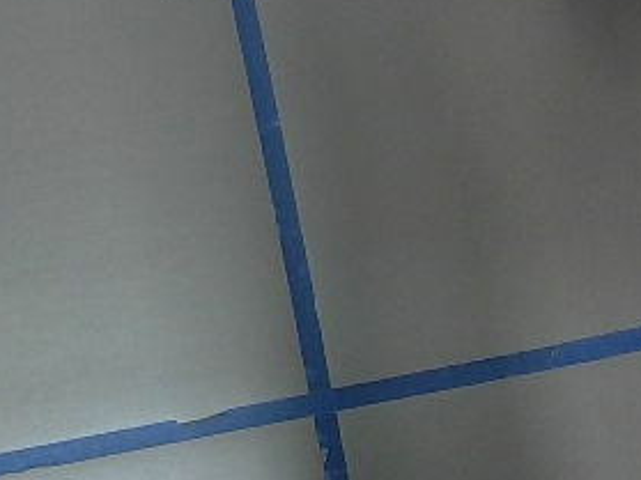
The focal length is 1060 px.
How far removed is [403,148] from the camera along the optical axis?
18.13 inches

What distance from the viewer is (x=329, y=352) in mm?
458

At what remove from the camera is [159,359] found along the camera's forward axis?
17.90 inches

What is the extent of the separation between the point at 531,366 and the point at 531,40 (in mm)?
139

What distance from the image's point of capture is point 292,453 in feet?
1.500

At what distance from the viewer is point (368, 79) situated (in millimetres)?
460

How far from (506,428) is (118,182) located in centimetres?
19.8

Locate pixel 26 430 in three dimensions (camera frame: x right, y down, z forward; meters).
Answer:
(-0.128, 0.083, 0.452)

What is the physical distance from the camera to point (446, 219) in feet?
1.513

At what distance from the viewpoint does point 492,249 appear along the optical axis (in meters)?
0.462

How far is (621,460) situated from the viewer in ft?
1.521

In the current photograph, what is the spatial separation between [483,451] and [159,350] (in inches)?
5.77

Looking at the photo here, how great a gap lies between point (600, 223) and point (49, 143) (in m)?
0.239

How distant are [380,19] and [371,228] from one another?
0.089 m

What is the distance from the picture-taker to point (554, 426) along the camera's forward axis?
0.462 metres

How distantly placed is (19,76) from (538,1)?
0.224 m

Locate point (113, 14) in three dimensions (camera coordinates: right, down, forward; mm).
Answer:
(-89, -96, 455)

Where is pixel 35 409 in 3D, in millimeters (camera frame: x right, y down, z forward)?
(-124, 74, 452)
